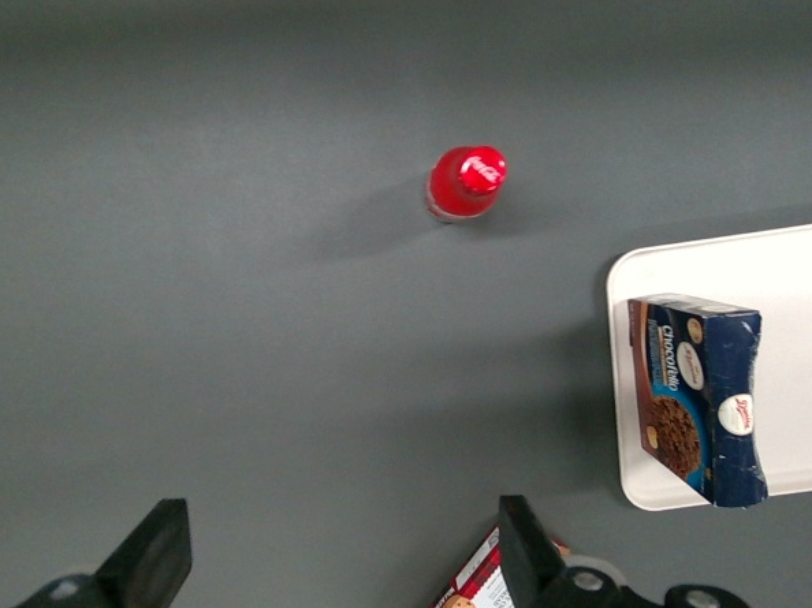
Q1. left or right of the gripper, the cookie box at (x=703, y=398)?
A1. For the cookie box at (x=703, y=398), it's right.

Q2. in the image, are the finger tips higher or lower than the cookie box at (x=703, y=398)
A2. The finger tips are lower in the image.

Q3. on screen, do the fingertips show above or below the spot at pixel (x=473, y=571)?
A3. In the picture, the fingertips are above the spot at pixel (x=473, y=571).

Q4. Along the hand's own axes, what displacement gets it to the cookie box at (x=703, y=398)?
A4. You'd move 0.249m right, 0.035m down and 0.215m forward.

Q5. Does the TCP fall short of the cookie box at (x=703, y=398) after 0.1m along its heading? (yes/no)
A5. yes

